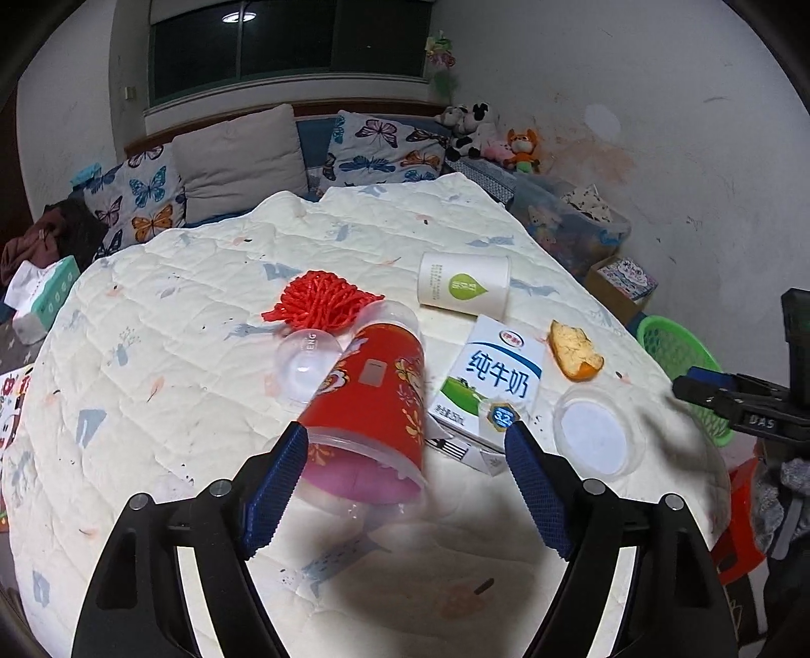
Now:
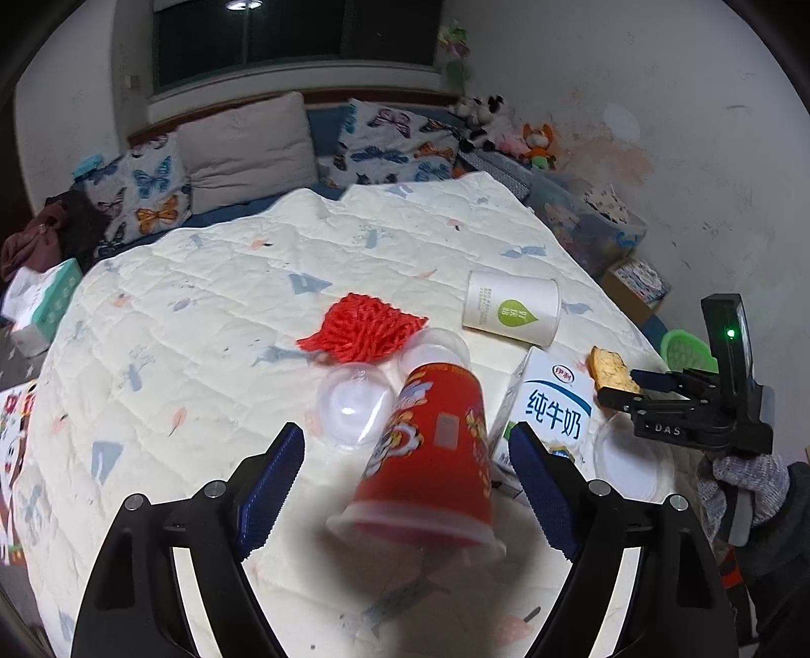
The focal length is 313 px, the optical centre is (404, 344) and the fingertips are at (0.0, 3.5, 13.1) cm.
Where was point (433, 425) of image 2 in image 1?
[361, 368]
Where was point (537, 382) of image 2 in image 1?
[482, 344]
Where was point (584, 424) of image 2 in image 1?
[533, 385]
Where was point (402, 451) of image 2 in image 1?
[329, 389]
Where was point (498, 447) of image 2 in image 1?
[436, 400]
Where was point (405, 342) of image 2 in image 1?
[359, 315]
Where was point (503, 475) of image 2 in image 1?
[443, 429]
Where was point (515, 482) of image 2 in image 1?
[459, 440]
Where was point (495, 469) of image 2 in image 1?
[433, 421]
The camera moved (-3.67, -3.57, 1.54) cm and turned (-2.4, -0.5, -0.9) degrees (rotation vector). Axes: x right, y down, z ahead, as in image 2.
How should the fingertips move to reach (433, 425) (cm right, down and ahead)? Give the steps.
Same point in image 1: (361, 368)
Lens distortion: small
With the camera's turn undone = (361, 368) rotated by (2.4, 0.5, 0.9) degrees = (364, 354)
Shift in y = 354 − 425 = -71 px
Pixels from centre = 354 − 344 = 10 px
Depth = (focal length × move down − pixels from centre × move ahead) ÷ shift = (313 × (-3.57) − 10 × 1.54) ÷ (-71) = (-1117.41 − 15.4) ÷ (-71) = -1132.81 ÷ (-71) = 16.0 cm
Right of the camera ≈ 1.6 cm
Down from the camera ≈ 4.3 cm
From the fingertips = (right, down, depth) − fingertips = (1.6, 4.3, 16.0) − (0.0, 3.5, 13.1) = (1.6, 0.8, 2.9) cm
Between the fingers? no
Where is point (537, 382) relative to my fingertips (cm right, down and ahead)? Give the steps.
Same point in image 1: (482, 344)
Lens distortion: too large to triangulate
Depth by eye ≈ 20.7 cm
Right of the camera ≈ 9.5 cm
Down from the camera ≈ 2.8 cm
From the fingertips = (right, down, depth) − fingertips = (9.5, 2.8, 20.7) − (0.0, 3.5, 13.1) = (9.5, -0.7, 7.6) cm
Between the fingers? no
